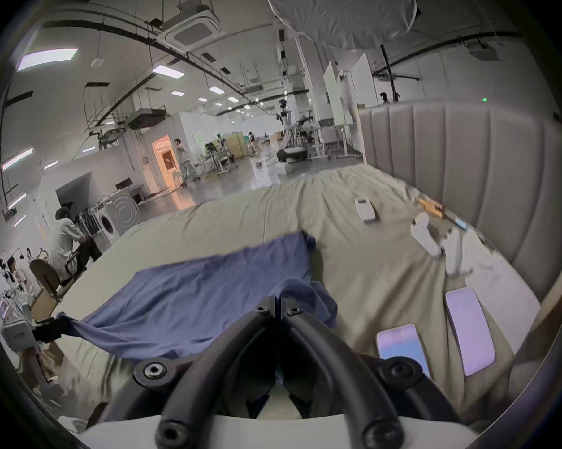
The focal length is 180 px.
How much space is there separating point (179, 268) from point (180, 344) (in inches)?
11.60

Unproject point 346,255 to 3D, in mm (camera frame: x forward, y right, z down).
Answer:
(393, 155, 72)

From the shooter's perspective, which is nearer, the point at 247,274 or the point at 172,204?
the point at 247,274

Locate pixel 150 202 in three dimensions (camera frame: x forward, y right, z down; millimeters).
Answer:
(5380, -4897, -825)

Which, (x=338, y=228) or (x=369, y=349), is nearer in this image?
(x=369, y=349)

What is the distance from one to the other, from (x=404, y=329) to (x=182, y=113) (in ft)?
27.476

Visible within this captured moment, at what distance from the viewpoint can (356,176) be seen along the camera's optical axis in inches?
32.66

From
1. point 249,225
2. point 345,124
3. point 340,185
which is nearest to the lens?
point 249,225

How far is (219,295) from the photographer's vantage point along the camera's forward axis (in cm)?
36.4

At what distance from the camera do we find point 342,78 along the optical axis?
281.5 centimetres

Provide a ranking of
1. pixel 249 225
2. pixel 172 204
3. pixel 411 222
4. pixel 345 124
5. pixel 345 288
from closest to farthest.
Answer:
pixel 345 288
pixel 411 222
pixel 249 225
pixel 345 124
pixel 172 204

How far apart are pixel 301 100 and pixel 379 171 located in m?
7.428

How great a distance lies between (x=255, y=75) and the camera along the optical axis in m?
5.992

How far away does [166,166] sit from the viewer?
642.1 cm

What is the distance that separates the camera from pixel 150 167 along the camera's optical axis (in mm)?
6297

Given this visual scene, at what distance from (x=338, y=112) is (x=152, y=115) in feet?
22.164

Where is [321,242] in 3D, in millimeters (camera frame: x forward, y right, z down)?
(459, 109, 47)

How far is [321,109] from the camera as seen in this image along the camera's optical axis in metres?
4.835

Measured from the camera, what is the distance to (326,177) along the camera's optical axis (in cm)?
91.5

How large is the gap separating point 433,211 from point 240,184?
11.294ft

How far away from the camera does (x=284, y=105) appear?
3.403 meters

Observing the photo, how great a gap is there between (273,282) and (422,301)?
300 millimetres

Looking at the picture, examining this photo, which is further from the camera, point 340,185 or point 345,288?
point 340,185
